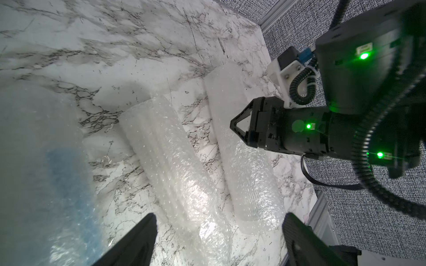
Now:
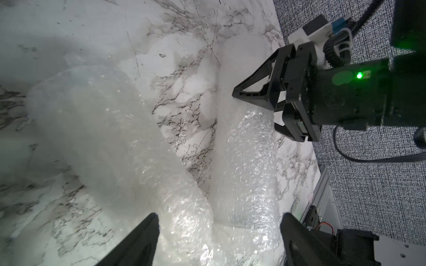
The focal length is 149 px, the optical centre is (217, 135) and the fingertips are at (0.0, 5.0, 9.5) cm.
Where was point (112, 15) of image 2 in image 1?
[159, 68]
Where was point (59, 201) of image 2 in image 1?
[119, 178]
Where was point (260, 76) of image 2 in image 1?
[245, 115]
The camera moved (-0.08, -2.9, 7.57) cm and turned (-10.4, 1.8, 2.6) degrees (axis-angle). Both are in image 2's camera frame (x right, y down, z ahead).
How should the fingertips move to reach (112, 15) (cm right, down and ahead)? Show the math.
In image 1: (159, 68)
Lens distortion: small
Without the rotation = (159, 68) rotated by (10.4, -1.8, -2.6) degrees = (143, 34)
Disparity in x = 143 − 112 = 31 px
Pixels from centre = 143 − 217 = -74 px
Depth = (focal length × move right − pixels from centre × move ahead) ÷ disparity = (149 × (-0.08) − (-74) × 7.57) ÷ 31 = (-11.92 − (-560.18)) ÷ 31 = 548.26 ÷ 31 = 17.7 cm
Right of the camera ≈ -12.5 cm
Down from the camera ≈ -13.4 cm
Offset = (right, down, depth) − fingertips = (-12.5, -13.4, 17.7) − (0.0, 5.0, 9.5) = (-12.5, -18.4, 8.2) cm
Would the fingertips close on that exact spot? no
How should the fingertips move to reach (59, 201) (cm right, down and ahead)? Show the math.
In image 1: (119, 178)
Lens distortion: small
Without the rotation = (119, 178) rotated by (10.4, -1.8, -2.6) degrees = (117, 155)
Disparity in x = 117 − 59 = 58 px
Pixels from centre = 117 − 217 = -100 px
Depth = (focal length × move right − pixels from centre × move ahead) ÷ disparity = (149 × (-0.08) − (-100) × 7.57) ÷ 58 = (-11.92 − (-757)) ÷ 58 = 745.08 ÷ 58 = 12.8 cm
Right of the camera ≈ -13.7 cm
Down from the camera ≈ 5.3 cm
Offset = (right, down, depth) − fingertips = (-13.7, 5.3, 12.8) − (0.0, 5.0, 9.5) = (-13.7, 0.3, 3.3) cm
Would the fingertips close on that exact spot? no
